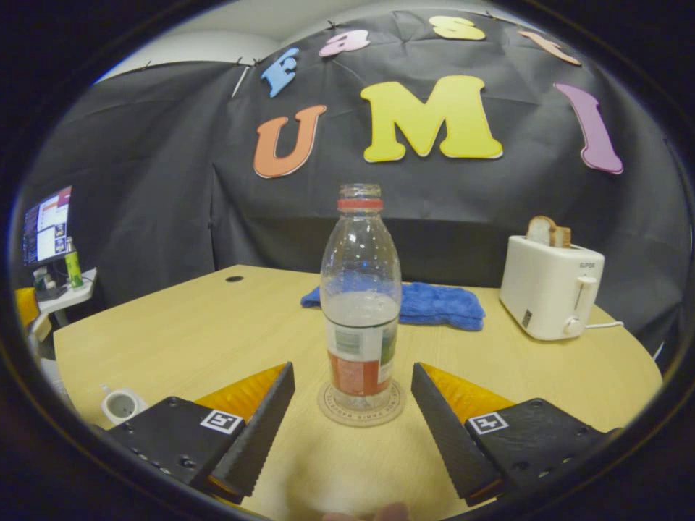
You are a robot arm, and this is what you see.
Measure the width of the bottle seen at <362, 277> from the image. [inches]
about 2.2 inches
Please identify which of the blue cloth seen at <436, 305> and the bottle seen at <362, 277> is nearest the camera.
the bottle
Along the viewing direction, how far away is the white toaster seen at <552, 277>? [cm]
about 24.9 centimetres
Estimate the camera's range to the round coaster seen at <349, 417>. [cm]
about 18.2 centimetres
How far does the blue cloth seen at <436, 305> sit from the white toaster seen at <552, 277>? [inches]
about 8.8 inches
